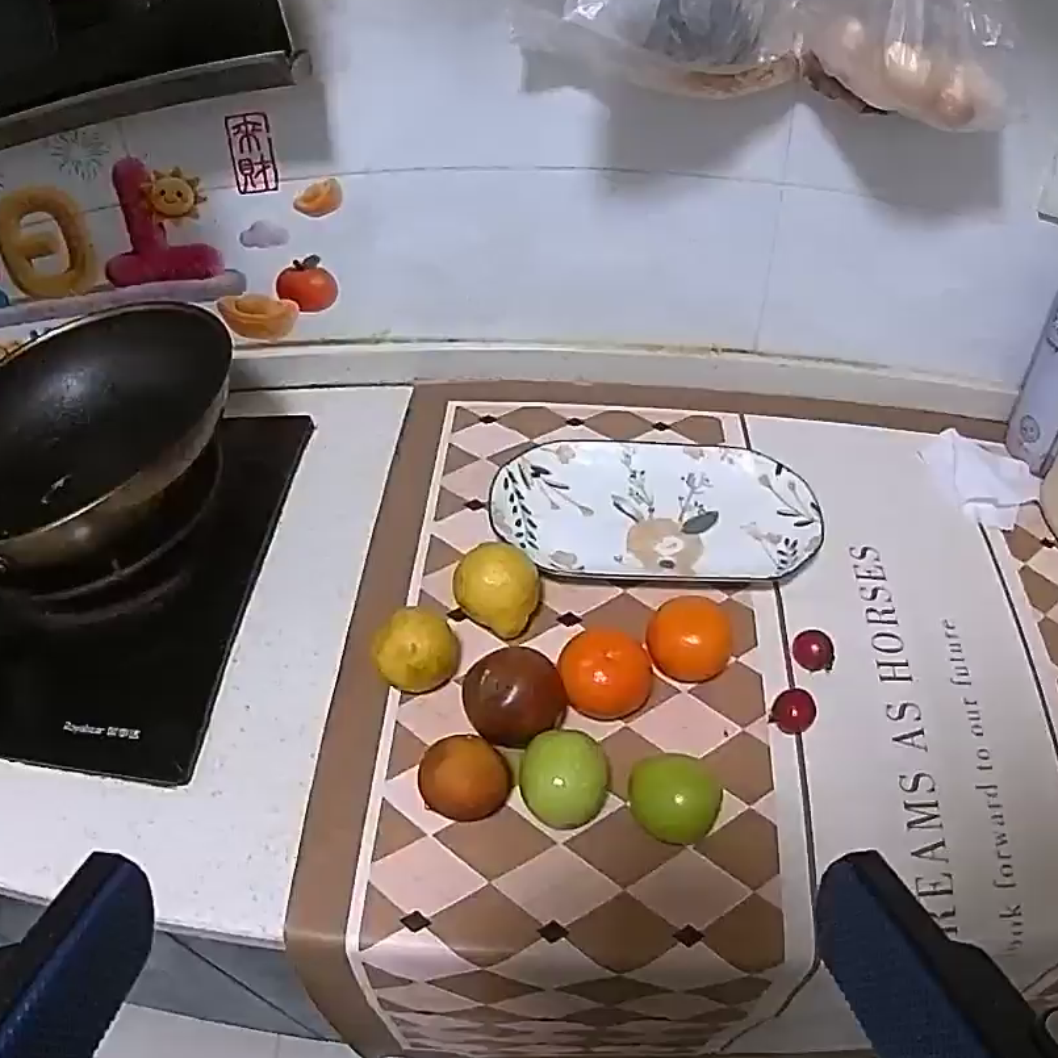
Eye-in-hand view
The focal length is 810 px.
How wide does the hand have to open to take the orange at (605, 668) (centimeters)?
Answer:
approx. 6.2 cm
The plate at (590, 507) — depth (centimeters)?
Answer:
approx. 66.4 cm
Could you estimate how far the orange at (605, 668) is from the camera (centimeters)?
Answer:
approx. 52.2 cm
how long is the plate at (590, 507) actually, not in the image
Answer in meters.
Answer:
approx. 0.279 m
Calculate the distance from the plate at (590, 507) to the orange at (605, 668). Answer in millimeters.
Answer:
approx. 189 mm
